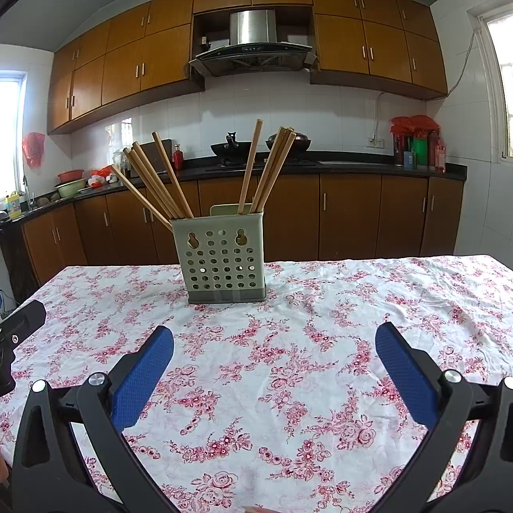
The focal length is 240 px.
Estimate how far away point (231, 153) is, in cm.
153.5
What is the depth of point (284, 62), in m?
1.413
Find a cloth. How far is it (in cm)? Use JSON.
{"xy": [276, 407], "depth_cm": 20.7}
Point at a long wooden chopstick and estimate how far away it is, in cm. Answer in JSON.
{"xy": [278, 164], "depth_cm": 27.6}
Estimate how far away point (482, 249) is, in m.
1.268
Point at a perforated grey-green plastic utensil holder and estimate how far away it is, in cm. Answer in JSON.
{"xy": [219, 248], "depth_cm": 34.1}
